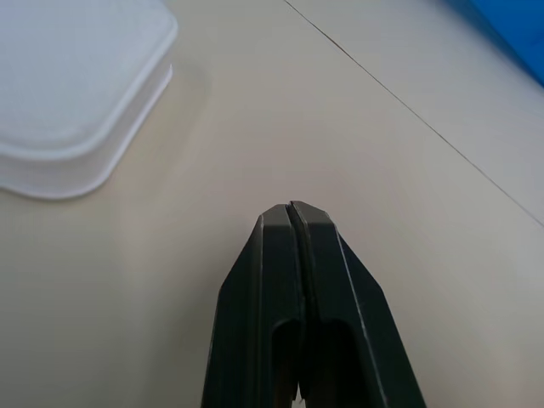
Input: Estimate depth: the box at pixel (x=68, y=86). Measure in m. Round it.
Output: Approximately 0.09 m.
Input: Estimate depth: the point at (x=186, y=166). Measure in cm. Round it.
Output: Looks like 12 cm.
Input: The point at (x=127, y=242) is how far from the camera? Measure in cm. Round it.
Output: 10 cm.
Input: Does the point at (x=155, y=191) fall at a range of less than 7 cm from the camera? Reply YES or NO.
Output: NO
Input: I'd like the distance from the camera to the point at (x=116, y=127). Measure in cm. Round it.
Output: Roughly 10 cm.
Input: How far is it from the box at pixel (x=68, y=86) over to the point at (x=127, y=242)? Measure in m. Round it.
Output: Straight line: 0.05 m.
